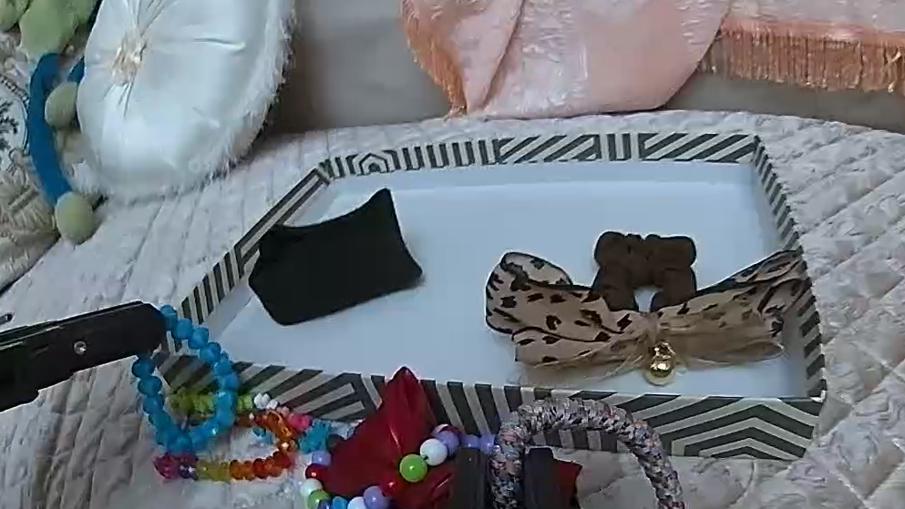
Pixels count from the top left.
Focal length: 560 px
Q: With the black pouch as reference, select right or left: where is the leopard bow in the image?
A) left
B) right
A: B
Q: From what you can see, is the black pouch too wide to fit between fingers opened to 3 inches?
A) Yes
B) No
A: B
